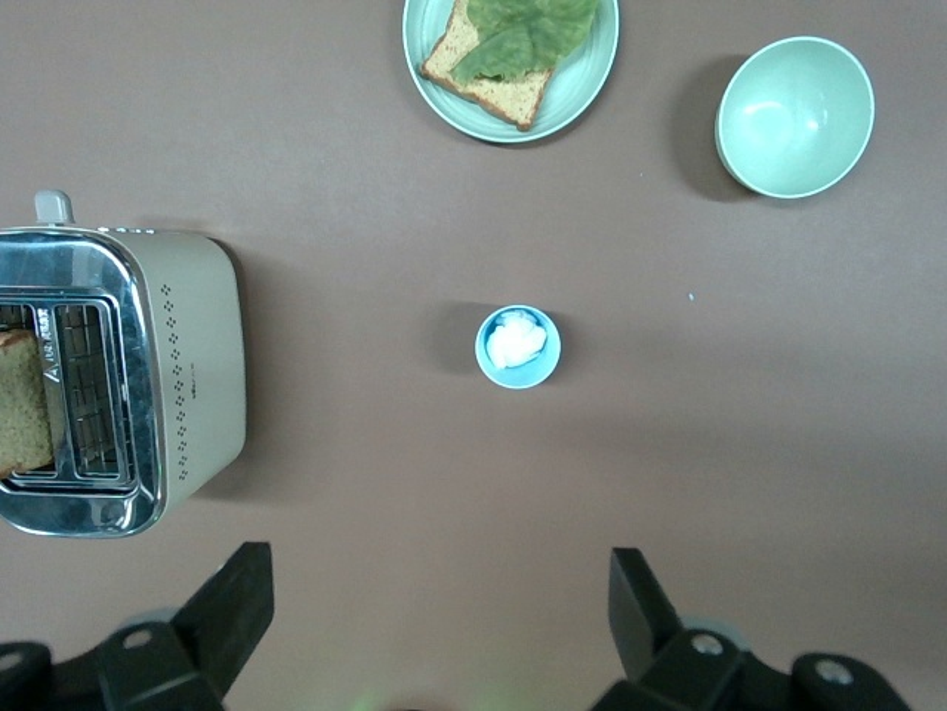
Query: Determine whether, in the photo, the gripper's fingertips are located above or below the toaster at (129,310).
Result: Below.
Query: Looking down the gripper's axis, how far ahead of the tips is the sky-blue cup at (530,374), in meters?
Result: 0.389 m.
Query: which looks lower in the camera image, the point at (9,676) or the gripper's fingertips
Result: The point at (9,676).
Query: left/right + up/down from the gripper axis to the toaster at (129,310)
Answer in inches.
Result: Left by 10.1 in; up by 3.1 in.
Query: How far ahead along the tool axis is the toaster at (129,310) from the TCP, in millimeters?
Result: 276 mm.
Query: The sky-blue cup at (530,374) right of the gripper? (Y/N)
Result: Y.
